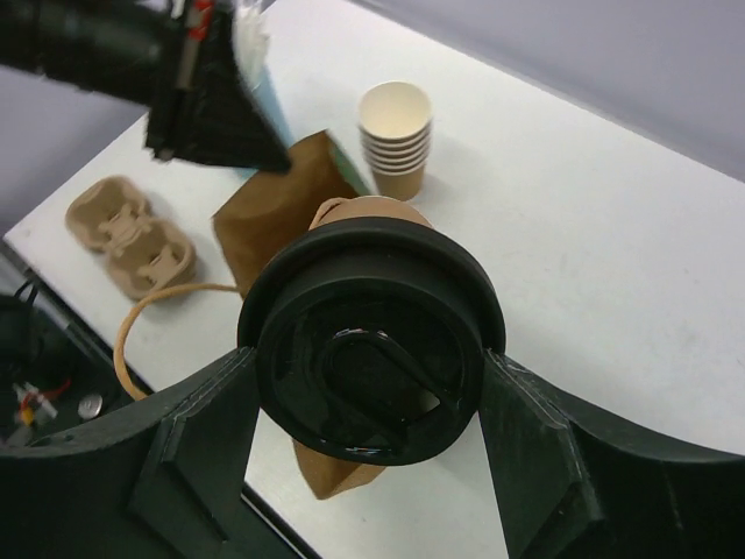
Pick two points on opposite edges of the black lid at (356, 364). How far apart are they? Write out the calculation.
Actual span ~ 8.0 cm
Edge pixels: (318, 451), (419, 226)
Apparent span = sqrt((419 - 318)**2 + (451 - 226)**2) = 247 px
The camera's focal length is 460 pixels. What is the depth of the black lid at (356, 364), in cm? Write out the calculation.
Depth = focal length * actual span / apparent span = 460 * 8.0 / 247 = 14.9 cm
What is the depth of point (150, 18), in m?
0.251
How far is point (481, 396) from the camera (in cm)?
13.0
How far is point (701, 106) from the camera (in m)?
0.606
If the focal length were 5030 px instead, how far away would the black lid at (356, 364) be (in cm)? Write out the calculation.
Depth = focal length * actual span / apparent span = 5030 * 8.0 / 247 = 162.9 cm
